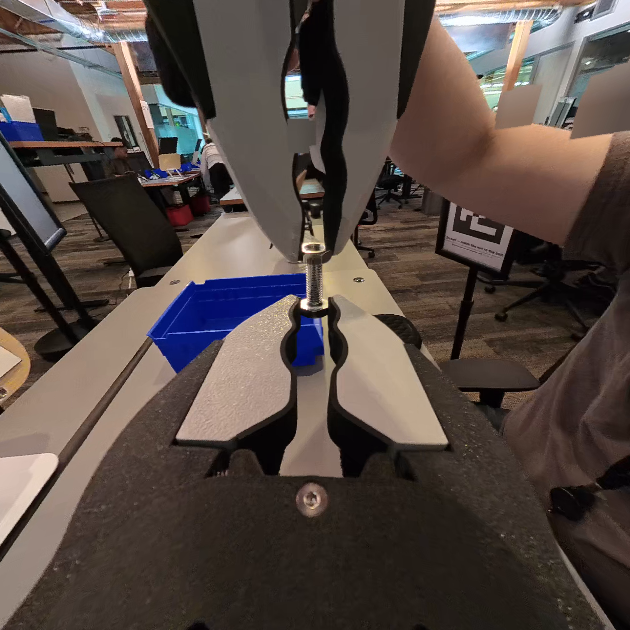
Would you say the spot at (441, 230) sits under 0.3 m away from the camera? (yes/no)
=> no
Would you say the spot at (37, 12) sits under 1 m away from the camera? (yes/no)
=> no
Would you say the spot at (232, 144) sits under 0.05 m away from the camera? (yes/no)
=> no
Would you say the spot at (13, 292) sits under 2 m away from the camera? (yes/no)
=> no
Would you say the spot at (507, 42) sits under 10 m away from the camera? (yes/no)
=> yes
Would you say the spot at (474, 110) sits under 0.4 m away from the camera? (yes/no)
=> yes
